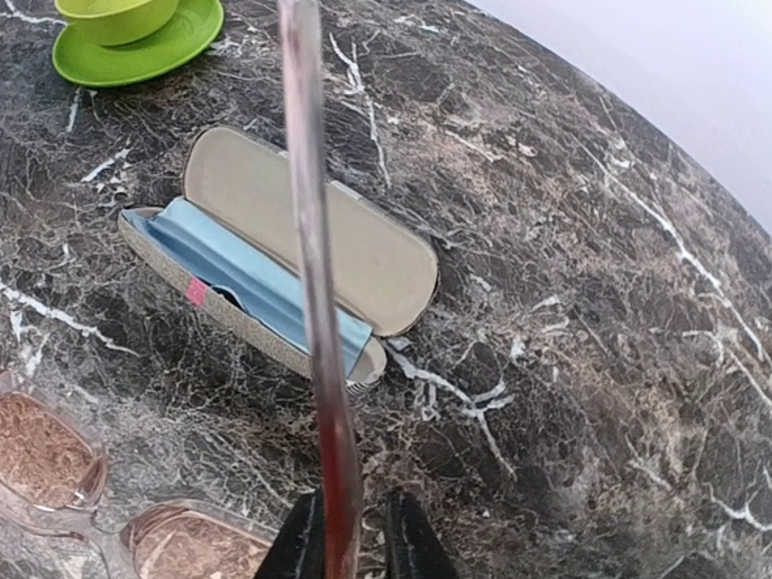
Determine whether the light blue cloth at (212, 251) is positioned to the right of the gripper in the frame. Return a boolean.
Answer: false
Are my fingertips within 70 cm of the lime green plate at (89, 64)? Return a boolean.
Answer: true
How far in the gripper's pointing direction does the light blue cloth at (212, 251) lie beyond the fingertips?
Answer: about 16.1 cm
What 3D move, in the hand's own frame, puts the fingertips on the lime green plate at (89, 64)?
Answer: left by 21.9 cm, up by 12.4 cm and forward by 27.8 cm
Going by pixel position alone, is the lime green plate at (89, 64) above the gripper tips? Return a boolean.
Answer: true
